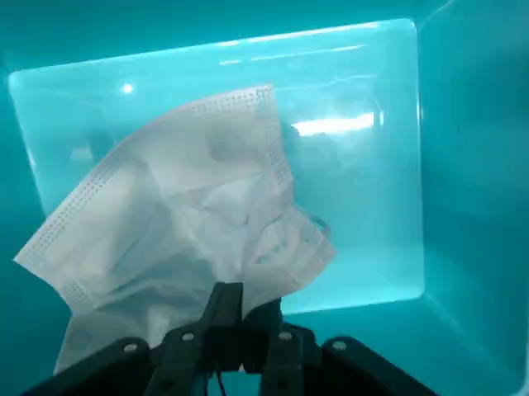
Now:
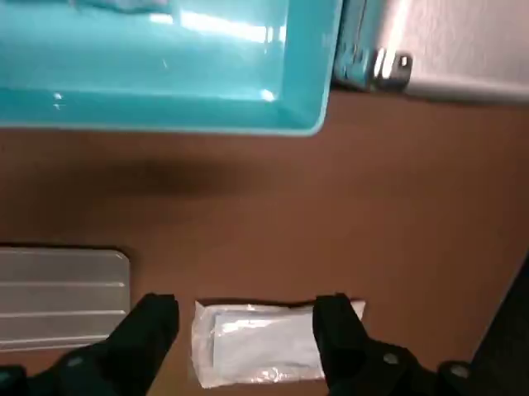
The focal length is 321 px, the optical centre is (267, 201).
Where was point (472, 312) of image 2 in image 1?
out of view
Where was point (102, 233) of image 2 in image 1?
out of view
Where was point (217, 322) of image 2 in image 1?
out of view
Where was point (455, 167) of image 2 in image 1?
out of view
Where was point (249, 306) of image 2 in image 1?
out of view
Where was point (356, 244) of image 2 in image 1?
out of view
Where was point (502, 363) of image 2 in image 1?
out of view
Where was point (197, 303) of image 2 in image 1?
out of view
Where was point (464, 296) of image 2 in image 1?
out of view
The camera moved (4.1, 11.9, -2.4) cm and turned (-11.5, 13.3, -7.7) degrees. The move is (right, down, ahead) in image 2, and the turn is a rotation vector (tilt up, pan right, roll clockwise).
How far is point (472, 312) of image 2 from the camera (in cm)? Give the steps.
Same point in image 1: out of view, so can't triangulate
Depth ≈ 52.5 cm
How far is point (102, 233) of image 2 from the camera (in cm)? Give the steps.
Same point in image 1: out of view, so can't triangulate
Depth ≈ 35.1 cm
